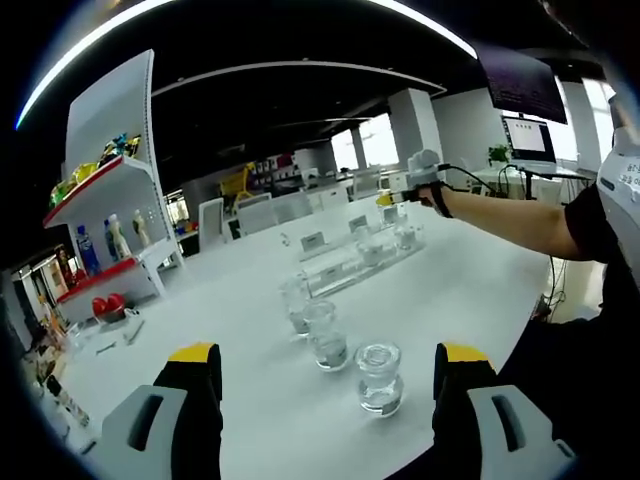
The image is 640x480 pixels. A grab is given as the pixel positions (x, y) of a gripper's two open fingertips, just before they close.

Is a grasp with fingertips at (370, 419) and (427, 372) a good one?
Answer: No

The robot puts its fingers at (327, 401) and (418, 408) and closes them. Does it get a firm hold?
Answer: No

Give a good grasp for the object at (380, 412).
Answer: [[346, 380], [412, 371]]

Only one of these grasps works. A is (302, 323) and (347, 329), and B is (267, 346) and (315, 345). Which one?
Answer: A

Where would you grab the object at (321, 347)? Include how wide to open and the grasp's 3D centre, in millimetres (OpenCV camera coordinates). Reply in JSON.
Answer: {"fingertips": [[299, 337], [348, 323]], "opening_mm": 60, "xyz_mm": [-2, 101, 235]}

